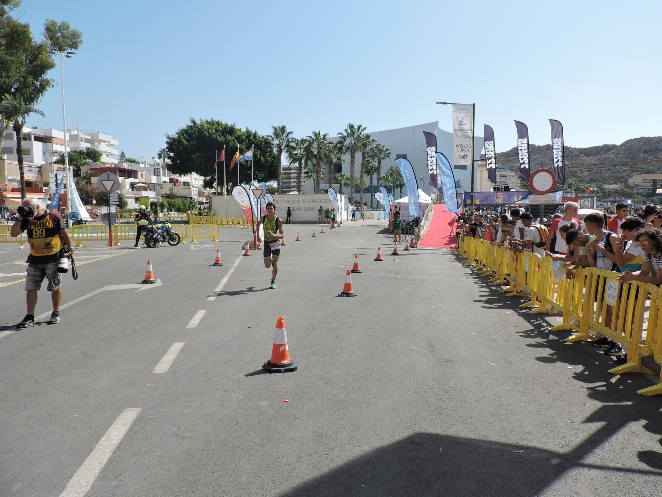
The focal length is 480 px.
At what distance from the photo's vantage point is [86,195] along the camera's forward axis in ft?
221

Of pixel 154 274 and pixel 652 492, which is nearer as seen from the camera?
pixel 652 492

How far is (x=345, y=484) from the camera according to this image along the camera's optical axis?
9.94 ft

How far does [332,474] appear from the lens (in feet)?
10.3

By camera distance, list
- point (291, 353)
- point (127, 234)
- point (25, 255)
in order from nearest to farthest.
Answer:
point (291, 353) → point (25, 255) → point (127, 234)

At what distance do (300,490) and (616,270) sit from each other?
5770 millimetres

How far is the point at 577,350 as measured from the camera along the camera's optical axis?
6.27m

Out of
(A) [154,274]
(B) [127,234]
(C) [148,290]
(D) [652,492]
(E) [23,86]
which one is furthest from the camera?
(E) [23,86]

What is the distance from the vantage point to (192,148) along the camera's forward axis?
6694cm

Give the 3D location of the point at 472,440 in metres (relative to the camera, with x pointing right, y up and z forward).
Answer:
(1.08, -1.46, 3.64)

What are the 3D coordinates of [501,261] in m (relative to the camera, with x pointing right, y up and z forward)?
(4.28, -0.34, 12.05)

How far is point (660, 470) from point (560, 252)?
20.8 ft

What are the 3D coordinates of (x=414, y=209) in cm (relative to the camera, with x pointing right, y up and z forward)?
(473, 218, 2714)

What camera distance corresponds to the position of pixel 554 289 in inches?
323

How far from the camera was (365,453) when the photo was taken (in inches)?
135

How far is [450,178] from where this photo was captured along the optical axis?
24.9 m

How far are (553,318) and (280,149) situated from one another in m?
64.1

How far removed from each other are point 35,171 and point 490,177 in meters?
68.4

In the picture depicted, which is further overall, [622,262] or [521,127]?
[521,127]

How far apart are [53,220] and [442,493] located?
6972 millimetres

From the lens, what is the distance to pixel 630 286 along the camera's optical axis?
5.61m

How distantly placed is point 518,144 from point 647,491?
28903 mm

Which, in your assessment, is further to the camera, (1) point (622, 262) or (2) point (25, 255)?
(2) point (25, 255)
